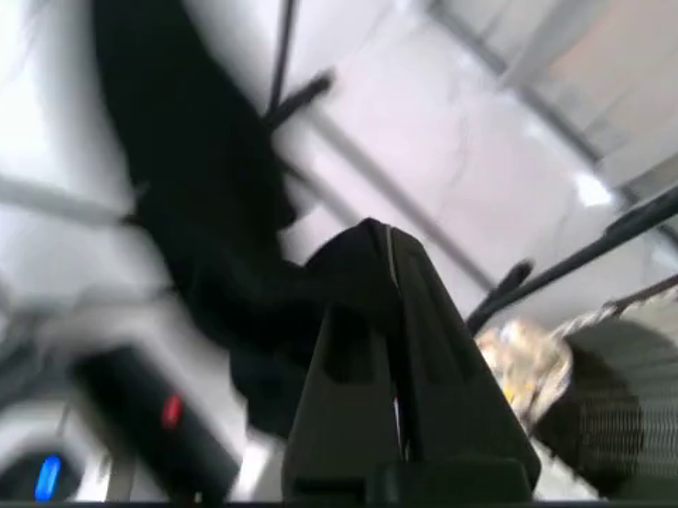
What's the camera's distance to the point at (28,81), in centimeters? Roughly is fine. I'd estimate 106 cm.
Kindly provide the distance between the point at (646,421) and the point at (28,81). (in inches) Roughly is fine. 61 in
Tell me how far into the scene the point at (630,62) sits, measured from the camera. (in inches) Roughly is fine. The depth is 45 in.
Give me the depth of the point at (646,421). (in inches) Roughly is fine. It's 36 in away.
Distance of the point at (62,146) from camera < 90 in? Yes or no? yes
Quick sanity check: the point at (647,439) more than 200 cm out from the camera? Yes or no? no
